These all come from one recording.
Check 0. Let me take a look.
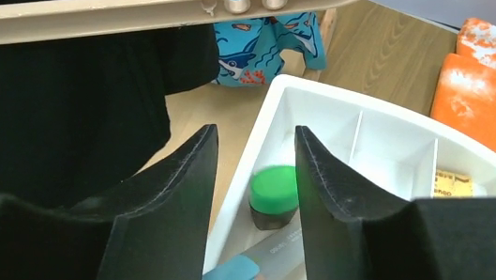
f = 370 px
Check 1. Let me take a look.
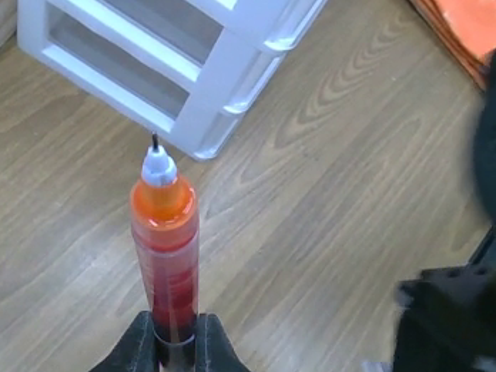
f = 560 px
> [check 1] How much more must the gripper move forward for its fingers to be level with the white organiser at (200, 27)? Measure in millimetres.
233mm.
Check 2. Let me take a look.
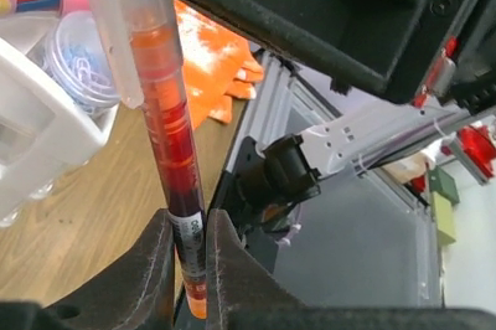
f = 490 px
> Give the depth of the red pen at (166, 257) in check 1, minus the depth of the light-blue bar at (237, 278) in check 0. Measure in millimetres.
-74mm.
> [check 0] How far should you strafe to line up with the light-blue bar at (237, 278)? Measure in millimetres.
Left: 9mm.
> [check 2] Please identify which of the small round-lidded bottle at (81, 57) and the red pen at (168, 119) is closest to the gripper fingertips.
The red pen.
